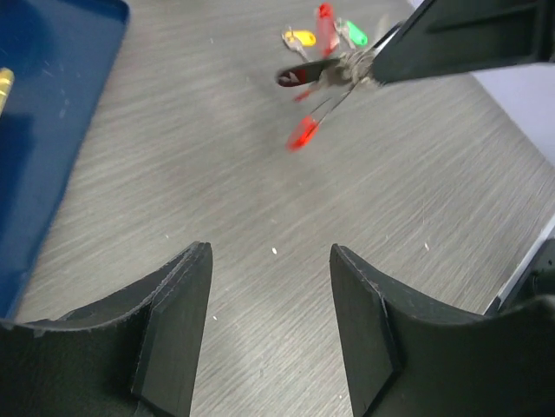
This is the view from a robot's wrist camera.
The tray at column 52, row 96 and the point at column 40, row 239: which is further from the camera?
tray at column 52, row 96
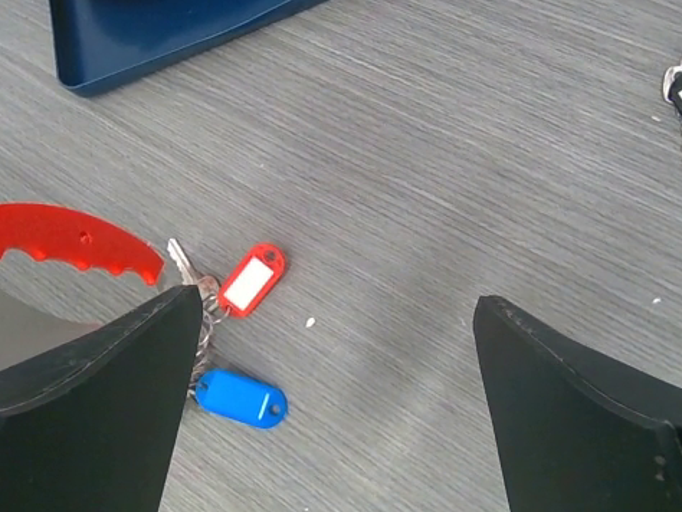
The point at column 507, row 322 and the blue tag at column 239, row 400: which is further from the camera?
blue tag at column 239, row 400
